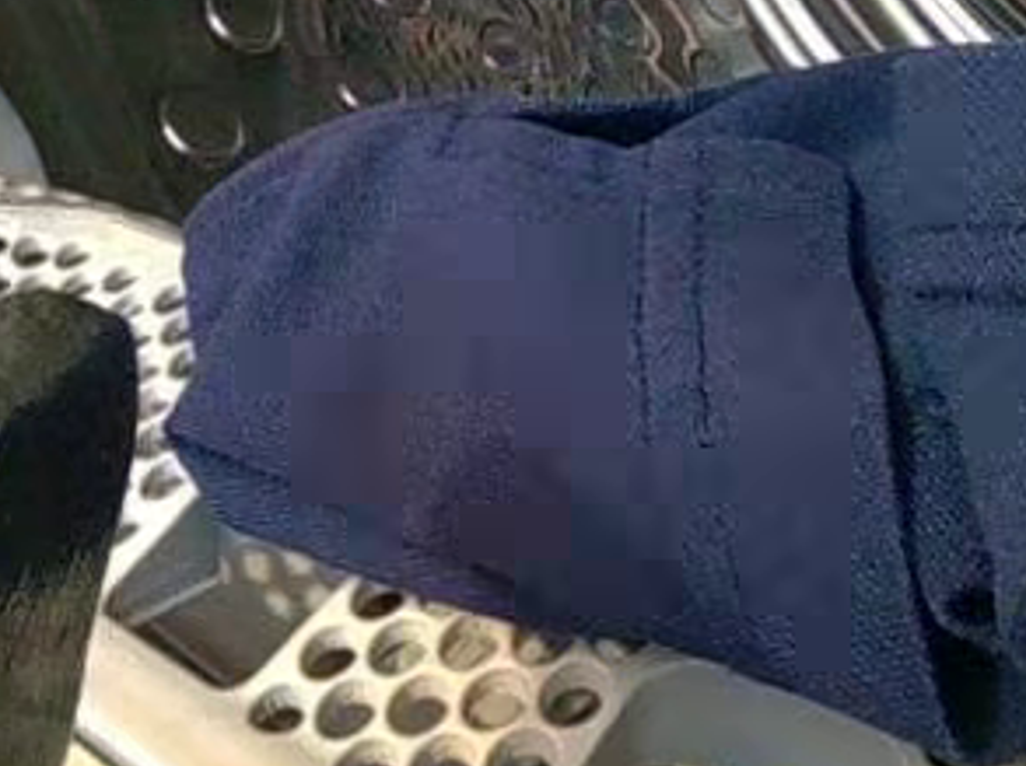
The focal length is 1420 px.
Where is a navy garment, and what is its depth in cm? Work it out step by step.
Position in the image: (796, 372)
Edge pixels: (820, 70), (919, 741)
Size in the image = √((919 − 820)² + (741 − 70)²) = 678 px
True size ≈ 5.4 cm
Depth = focal length × true size ÷ size in the image = 1420 × 5.4 ÷ 678 = 11.3 cm
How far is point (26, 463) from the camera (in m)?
0.077
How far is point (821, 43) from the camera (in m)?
0.552
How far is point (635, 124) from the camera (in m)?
0.133
